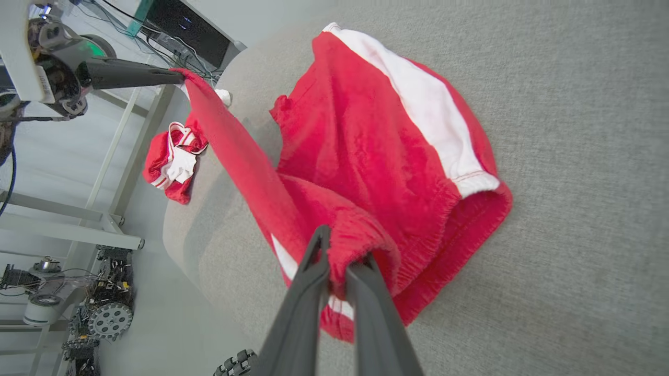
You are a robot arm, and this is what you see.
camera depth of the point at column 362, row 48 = 26.8 cm.
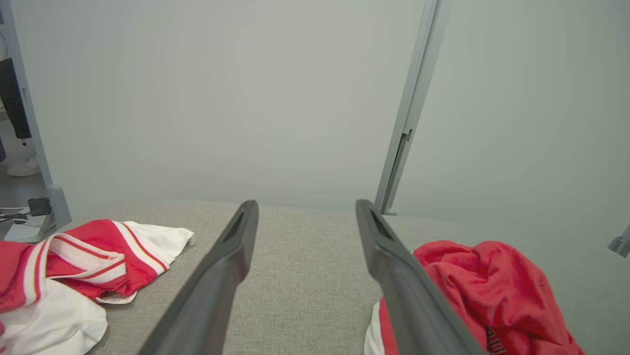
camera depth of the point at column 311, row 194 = 75.1 cm.
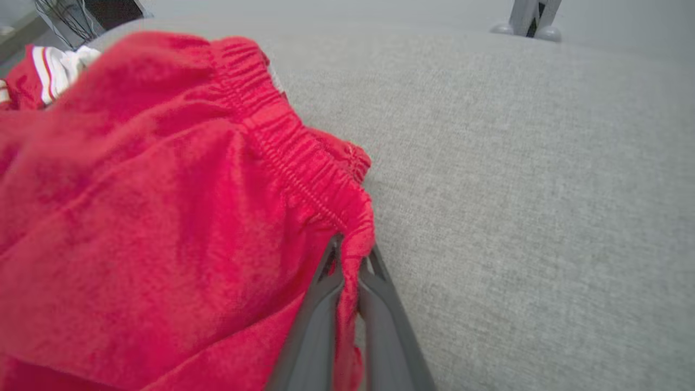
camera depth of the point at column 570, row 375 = 9.6 cm.
